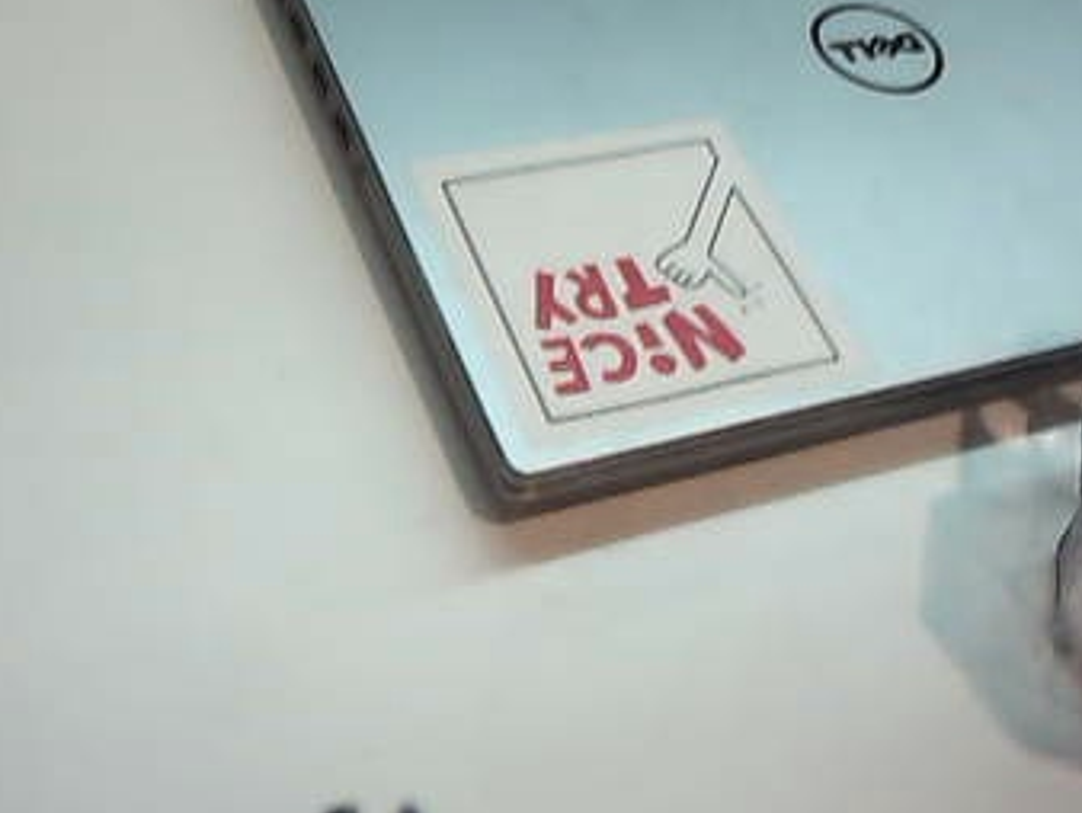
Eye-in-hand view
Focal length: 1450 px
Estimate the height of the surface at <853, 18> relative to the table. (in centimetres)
approx. 2.1 centimetres
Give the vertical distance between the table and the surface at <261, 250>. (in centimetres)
approx. 0.0 centimetres
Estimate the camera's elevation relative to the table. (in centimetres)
approx. 27.7 centimetres
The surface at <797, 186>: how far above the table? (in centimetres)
approx. 2.1 centimetres
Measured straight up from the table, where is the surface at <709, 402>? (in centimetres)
approx. 2.0 centimetres
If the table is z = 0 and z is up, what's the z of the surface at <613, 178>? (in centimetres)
approx. 2.1 centimetres
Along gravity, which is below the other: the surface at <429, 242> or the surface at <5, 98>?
the surface at <5, 98>
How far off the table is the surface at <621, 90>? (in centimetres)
approx. 2.1 centimetres
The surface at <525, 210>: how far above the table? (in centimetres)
approx. 2.0 centimetres
